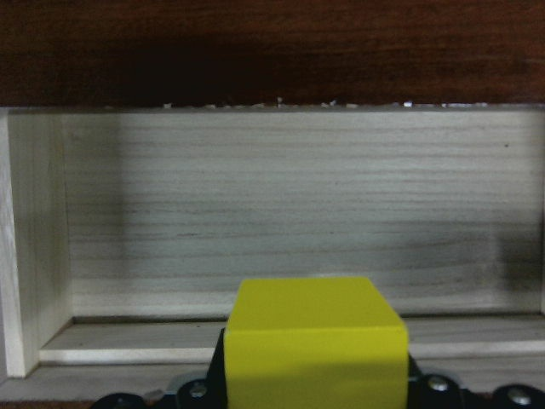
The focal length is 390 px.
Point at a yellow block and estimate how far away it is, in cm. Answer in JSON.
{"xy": [311, 342], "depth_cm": 10.3}
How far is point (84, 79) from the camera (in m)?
0.162
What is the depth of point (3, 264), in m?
0.205
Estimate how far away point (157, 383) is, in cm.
20.7
